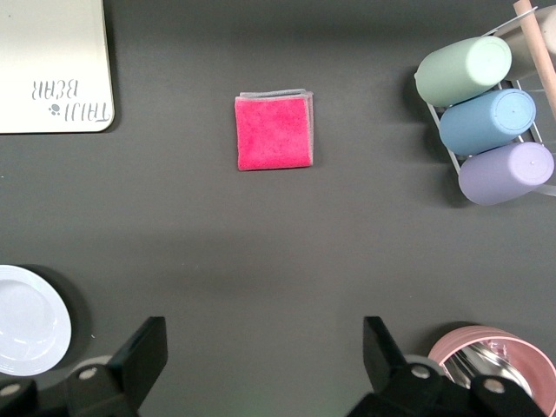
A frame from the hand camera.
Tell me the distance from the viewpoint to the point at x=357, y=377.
621 millimetres

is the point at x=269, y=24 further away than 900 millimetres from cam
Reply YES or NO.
NO

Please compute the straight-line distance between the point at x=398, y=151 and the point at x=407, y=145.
16 millimetres

